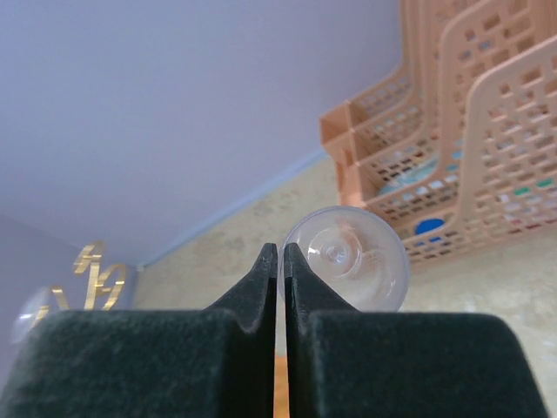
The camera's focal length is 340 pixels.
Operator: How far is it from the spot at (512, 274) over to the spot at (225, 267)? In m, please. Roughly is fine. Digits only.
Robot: 0.55
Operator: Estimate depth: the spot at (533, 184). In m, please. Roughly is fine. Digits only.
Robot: 0.34
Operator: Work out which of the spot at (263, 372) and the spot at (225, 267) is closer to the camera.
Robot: spot at (263, 372)
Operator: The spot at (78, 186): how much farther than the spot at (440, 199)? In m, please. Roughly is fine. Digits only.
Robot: 0.32
